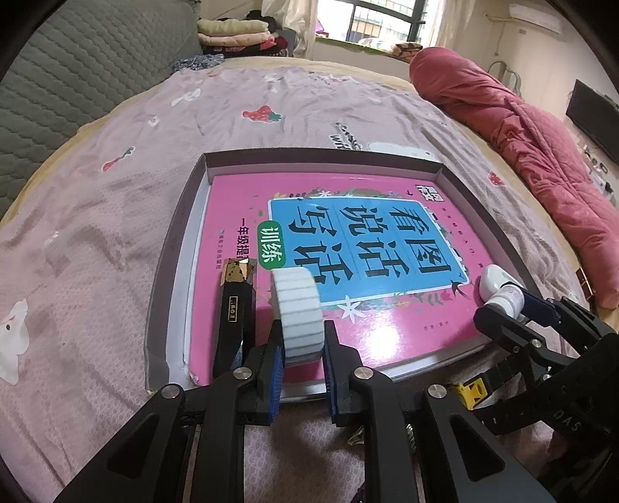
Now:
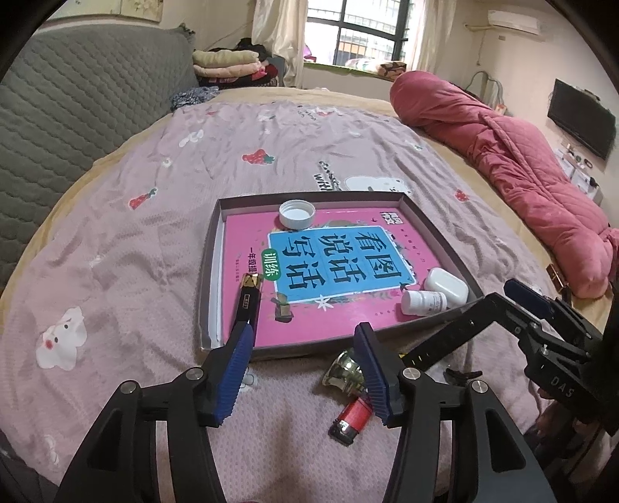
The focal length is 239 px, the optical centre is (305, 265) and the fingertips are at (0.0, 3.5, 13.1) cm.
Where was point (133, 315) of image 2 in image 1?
[76, 316]
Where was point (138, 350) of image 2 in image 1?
[78, 370]
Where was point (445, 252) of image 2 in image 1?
[497, 241]
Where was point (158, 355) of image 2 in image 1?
[99, 383]
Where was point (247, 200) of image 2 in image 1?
[243, 155]
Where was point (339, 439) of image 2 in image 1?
out of view
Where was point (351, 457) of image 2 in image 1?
out of view
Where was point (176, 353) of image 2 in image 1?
[123, 383]
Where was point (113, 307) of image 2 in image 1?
[54, 305]
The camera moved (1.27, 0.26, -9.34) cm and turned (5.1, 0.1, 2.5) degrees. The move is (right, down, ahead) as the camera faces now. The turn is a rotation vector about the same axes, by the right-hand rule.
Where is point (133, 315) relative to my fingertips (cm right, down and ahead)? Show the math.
In image 1: (76, 316)
Lens distortion: too large to triangulate
Estimated depth ≈ 19.9 cm
Right of the camera ≈ -18.0 cm
Down from the camera ≈ 5.2 cm
Offset = (right, down, depth) - fingertips = (-18.0, 5.2, 19.9) - (0.0, 3.5, 13.1) = (-18.0, 1.7, 6.8) cm
If I closed now, would that point be between the fingertips? no
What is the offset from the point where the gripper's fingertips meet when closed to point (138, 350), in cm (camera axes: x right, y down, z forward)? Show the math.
In image 1: (78, 370)
Lens distortion: too large to triangulate
Estimated depth ≈ 17.4 cm
Right of the camera ≈ -15.7 cm
Down from the camera ≈ 8.0 cm
Offset = (right, down, depth) - fingertips = (-15.7, 8.0, 17.4) - (0.0, 3.5, 13.1) = (-15.7, 4.5, 4.3) cm
If I closed now, would that point be between the fingertips? no
